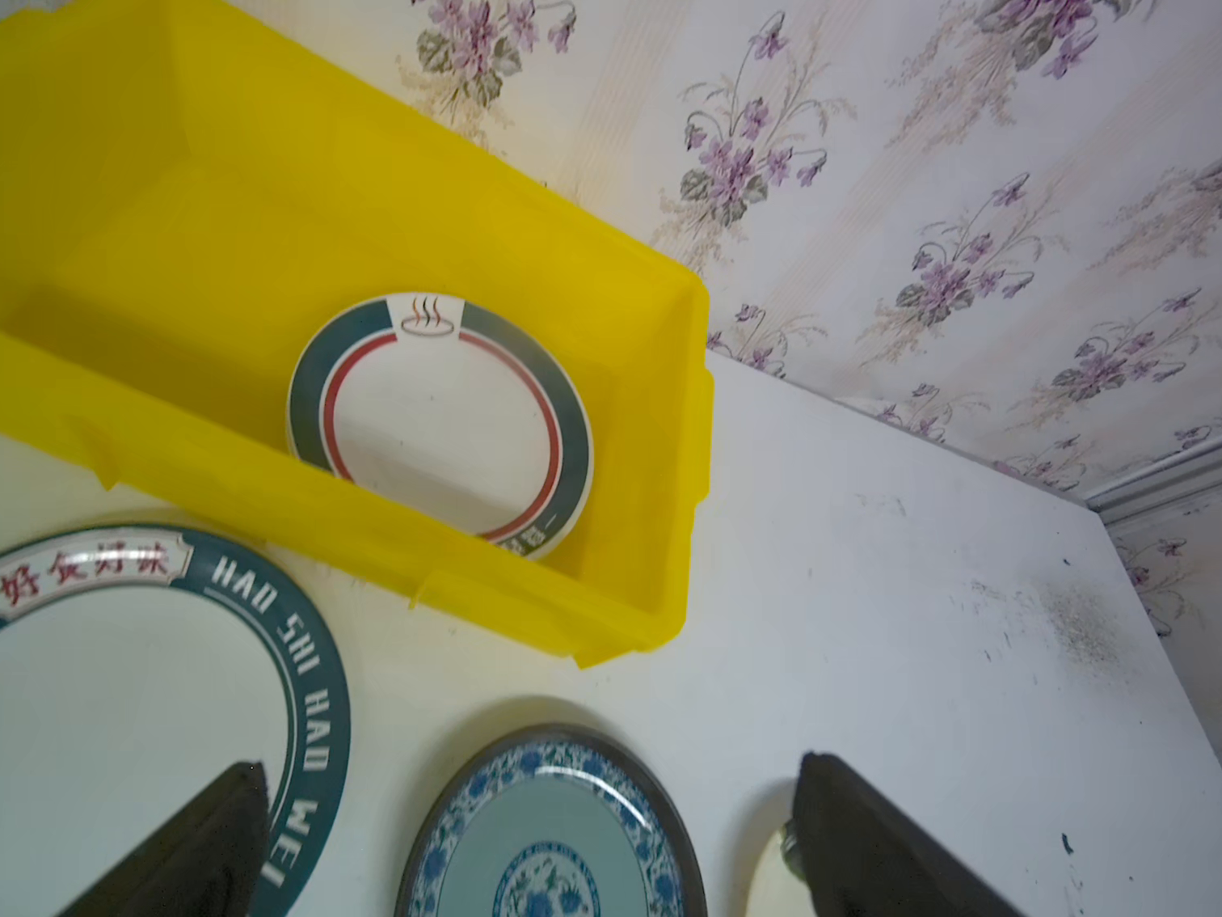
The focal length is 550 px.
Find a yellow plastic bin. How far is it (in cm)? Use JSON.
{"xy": [75, 240], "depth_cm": 30.3}
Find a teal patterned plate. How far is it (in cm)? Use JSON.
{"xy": [549, 877], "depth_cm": 25.8}
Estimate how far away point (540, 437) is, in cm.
35.1
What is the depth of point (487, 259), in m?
0.374
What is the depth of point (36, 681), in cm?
21.8
